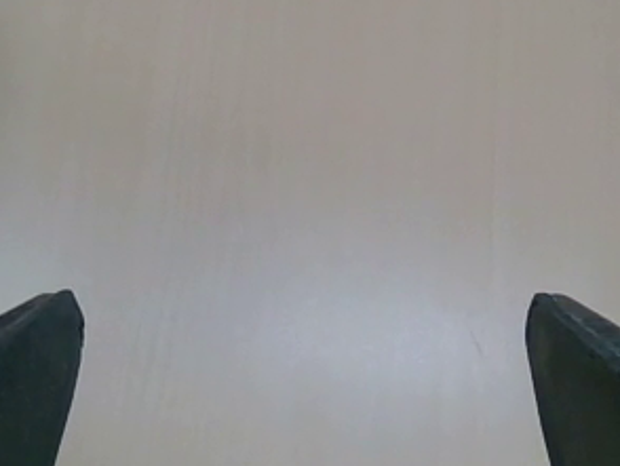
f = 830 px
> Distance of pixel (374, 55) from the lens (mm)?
459 millimetres
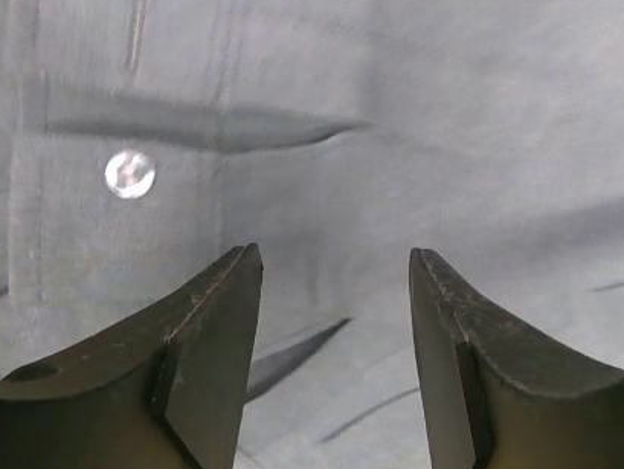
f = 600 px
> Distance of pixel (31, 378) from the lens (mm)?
74 millimetres
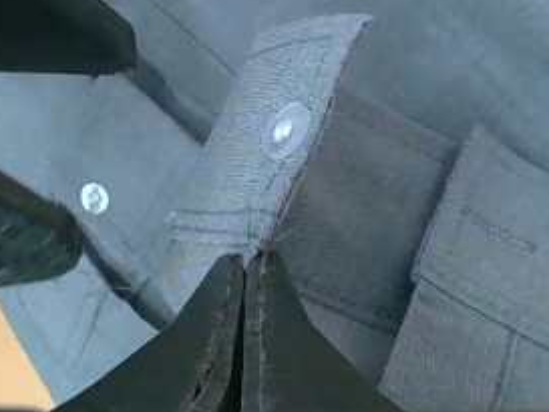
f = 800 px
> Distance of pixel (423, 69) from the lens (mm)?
237 millimetres
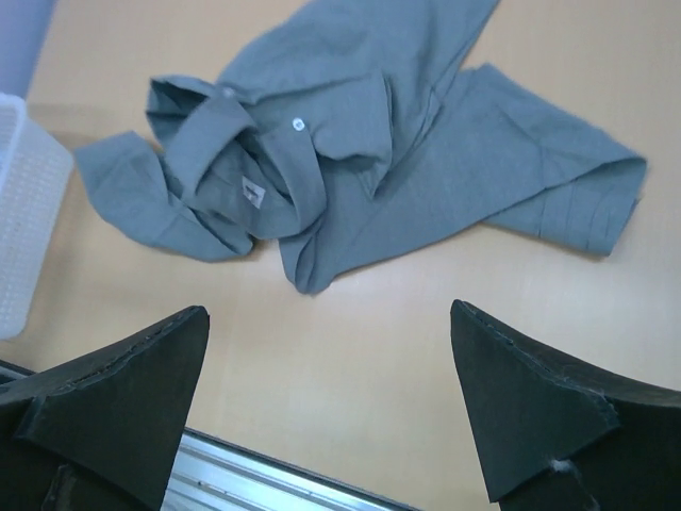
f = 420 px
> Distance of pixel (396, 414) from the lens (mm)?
393 millimetres
